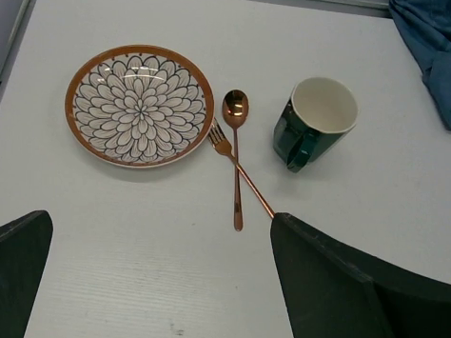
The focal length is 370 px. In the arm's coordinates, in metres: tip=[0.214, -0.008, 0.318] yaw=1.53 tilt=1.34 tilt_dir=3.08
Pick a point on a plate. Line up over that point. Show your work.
Plate: at (140, 105)
Spot straight below the gripper: (152, 309)
Offset right in the image ≈ -0.026 m
Offset up in the image ≈ 0.283 m
Image right, in the arm's axes = (cos(yaw), sin(yaw)) = (cos(1.53), sin(1.53)) = (0.041, 0.999)
Image up, in the arm's axes = (-sin(yaw), cos(yaw)) = (-0.999, 0.041)
Move = offset right · image right + offset up · image up = -0.026 · (0.041, 0.999) + 0.283 · (-0.999, 0.041) = (-0.284, -0.014) m
Target = tip + move = (0.214, -0.008) + (-0.284, -0.014) = (-0.070, -0.022) m
Distance to move = √((-0.284)² + (-0.014)²) = 0.284 m
Already lined up (within 0.02 m)? 0.284 ≥ 0.02, so no
